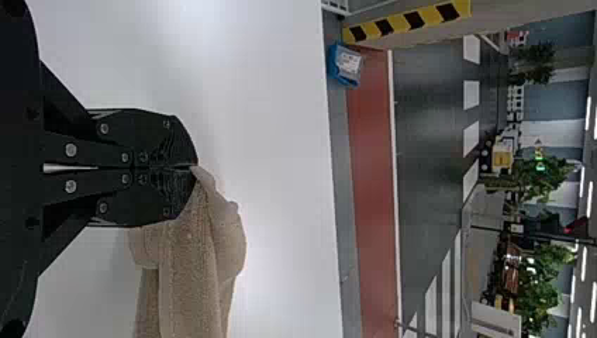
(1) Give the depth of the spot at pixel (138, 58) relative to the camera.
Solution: About 31.6 centimetres.
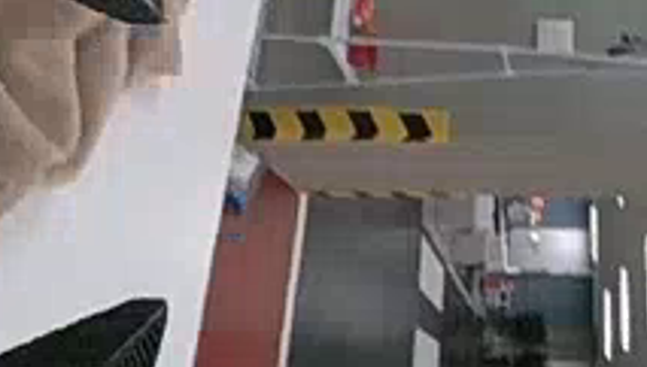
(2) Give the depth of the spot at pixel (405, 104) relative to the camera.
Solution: About 229.8 centimetres.
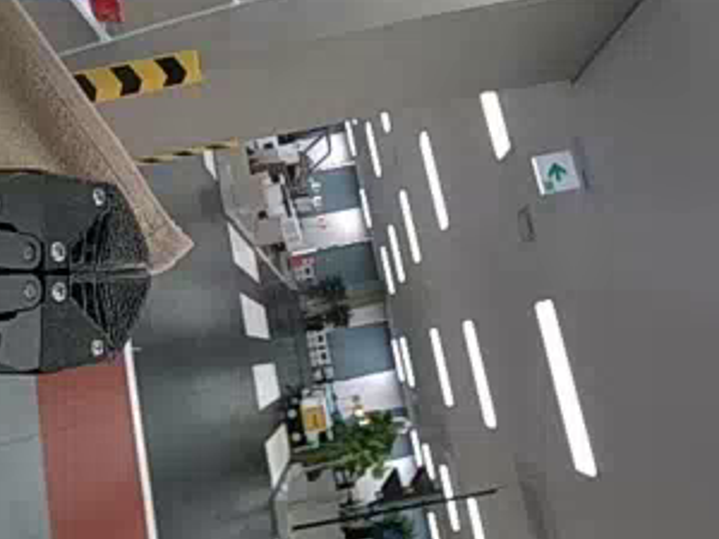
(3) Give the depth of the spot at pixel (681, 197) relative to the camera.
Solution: About 230.5 centimetres.
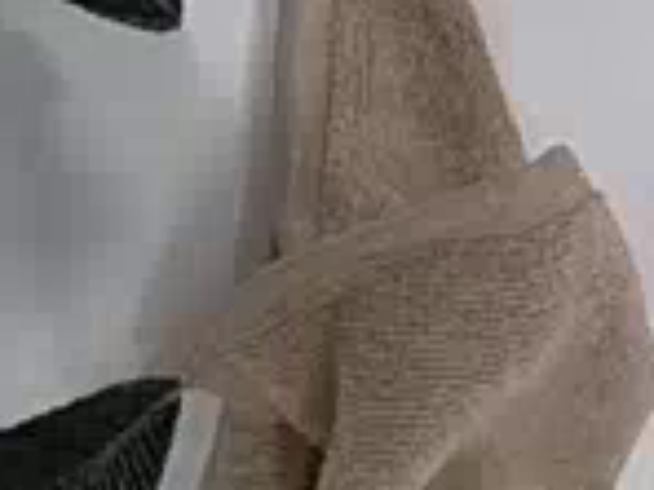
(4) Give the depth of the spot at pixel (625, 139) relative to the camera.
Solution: About 36.3 centimetres.
